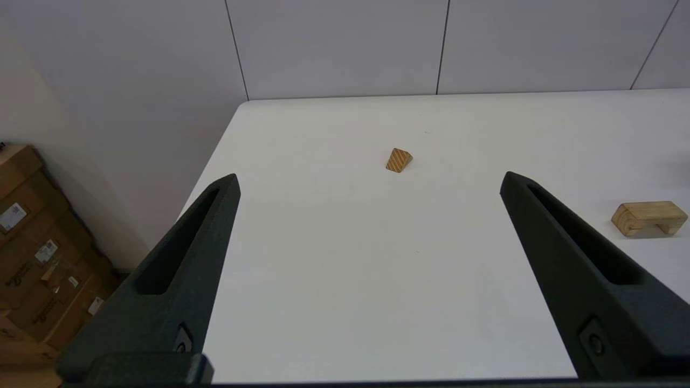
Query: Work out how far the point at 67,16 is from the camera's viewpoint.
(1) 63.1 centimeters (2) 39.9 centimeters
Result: 1
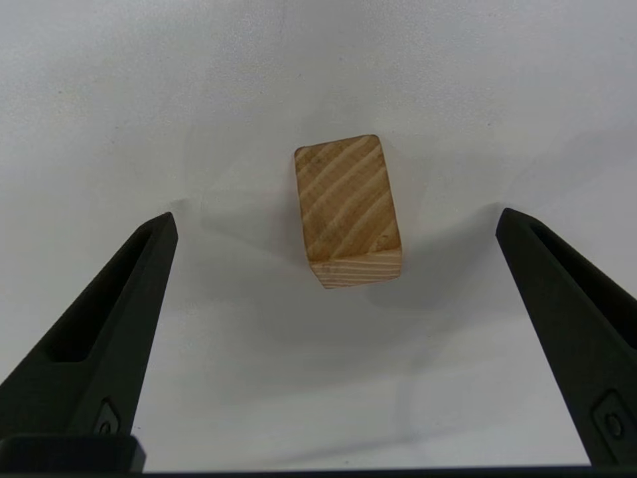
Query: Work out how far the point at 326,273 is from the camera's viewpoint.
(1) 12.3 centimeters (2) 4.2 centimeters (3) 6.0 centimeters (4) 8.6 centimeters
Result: 1
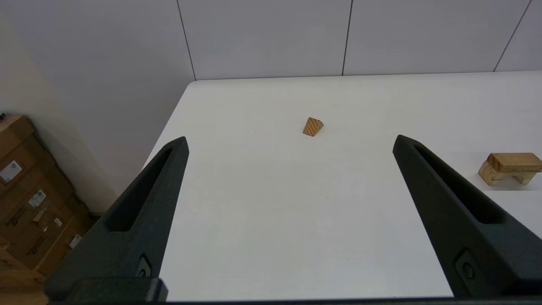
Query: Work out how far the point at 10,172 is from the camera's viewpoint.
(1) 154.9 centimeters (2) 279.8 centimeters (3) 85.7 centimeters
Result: 3
